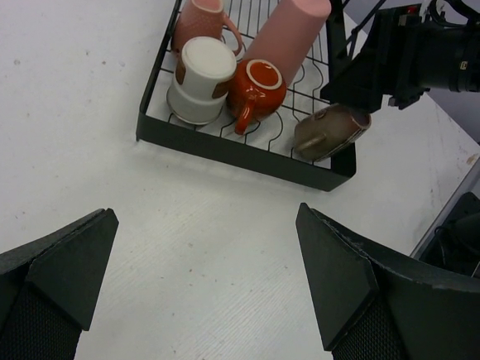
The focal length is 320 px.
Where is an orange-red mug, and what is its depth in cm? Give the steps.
Pixel: (258, 88)
Endpoints: (228, 107), (279, 72)
Apparent span = sqrt((279 - 228)**2 + (107 - 72)**2) = 62 px
True span ~ 8.1 cm
Depth = focal length * true span / apparent span = 320 * 8.1 / 62 = 41.8 cm
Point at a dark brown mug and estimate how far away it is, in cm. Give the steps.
Pixel: (324, 133)
Endpoints: (319, 110), (342, 148)
Apparent span = sqrt((342 - 319)**2 + (148 - 110)**2) = 44 px
True span ~ 5.7 cm
Depth = focal length * true span / apparent span = 320 * 5.7 / 44 = 41.5 cm
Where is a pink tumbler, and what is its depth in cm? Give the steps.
Pixel: (284, 40)
Endpoints: (270, 17), (313, 42)
Apparent span = sqrt((313 - 270)**2 + (42 - 17)**2) = 50 px
True span ~ 6.6 cm
Depth = focal length * true span / apparent span = 320 * 6.6 / 50 = 42.2 cm
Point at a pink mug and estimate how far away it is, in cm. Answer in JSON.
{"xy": [203, 17], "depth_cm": 40.0}
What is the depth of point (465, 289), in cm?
5.5
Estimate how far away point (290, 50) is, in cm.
43.5
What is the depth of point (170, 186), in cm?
40.7
